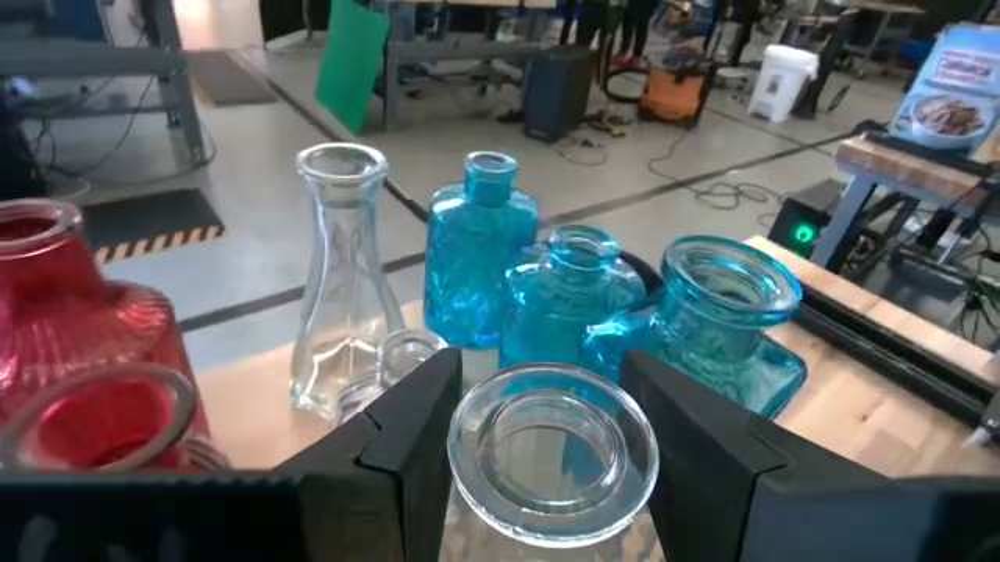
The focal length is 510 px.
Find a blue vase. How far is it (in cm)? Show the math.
Position in the image: (485, 216)
Opposite edges: (470, 347), (490, 153)
Apparent size = sqrt((490 - 470)^2 + (347 - 153)^2) = 195 px
Real size: about 11.2 cm
Distance from the camera = focal length * real size / apparent size = 510 * 11.2 / 195 = 29.3 cm
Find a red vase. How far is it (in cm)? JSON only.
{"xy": [85, 322], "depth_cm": 15.0}
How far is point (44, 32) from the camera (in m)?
2.83
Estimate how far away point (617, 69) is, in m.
4.66
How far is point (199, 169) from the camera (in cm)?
258.5
